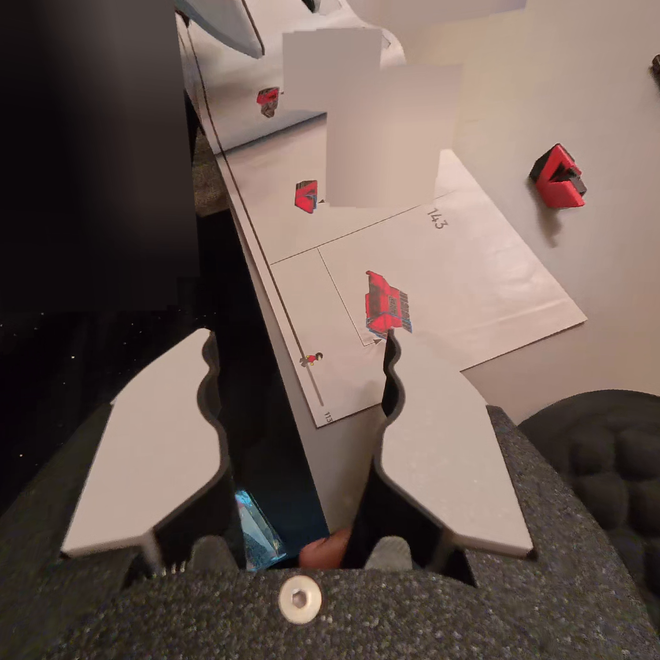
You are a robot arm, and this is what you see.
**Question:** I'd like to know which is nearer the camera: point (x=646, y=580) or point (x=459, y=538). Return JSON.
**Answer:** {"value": "point (x=459, y=538)"}

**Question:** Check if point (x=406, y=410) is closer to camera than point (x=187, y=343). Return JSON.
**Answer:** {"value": true}

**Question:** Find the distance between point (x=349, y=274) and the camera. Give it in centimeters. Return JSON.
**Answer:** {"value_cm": 18.5}

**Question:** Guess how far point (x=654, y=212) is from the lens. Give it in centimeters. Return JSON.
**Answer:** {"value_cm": 18.4}

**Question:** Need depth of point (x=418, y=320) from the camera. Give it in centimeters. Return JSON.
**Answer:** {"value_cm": 17.1}

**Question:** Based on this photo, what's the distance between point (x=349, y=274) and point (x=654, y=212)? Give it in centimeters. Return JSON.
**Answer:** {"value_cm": 14.7}

